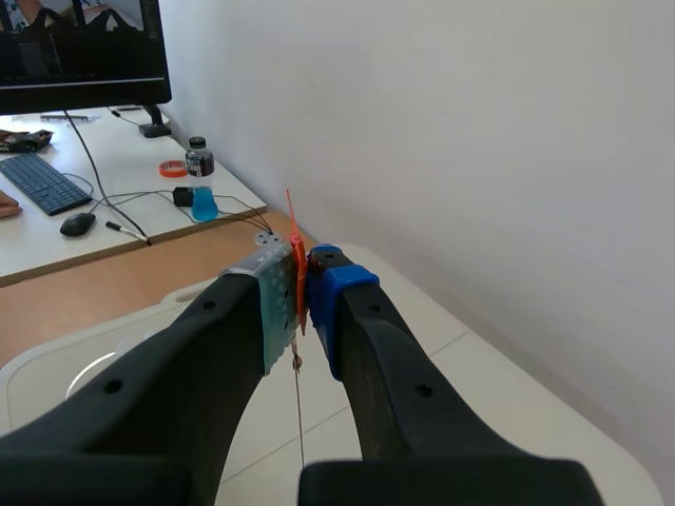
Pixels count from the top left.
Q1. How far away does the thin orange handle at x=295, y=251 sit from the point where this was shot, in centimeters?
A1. 12.3 cm

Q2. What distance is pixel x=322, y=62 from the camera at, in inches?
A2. 34.1 in

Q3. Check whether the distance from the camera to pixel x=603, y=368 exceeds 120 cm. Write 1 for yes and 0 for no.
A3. 0

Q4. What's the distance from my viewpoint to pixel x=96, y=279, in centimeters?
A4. 90.0 cm

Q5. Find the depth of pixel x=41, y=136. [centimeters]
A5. 136.2 cm

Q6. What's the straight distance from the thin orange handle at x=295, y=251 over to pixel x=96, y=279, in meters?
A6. 0.943 m

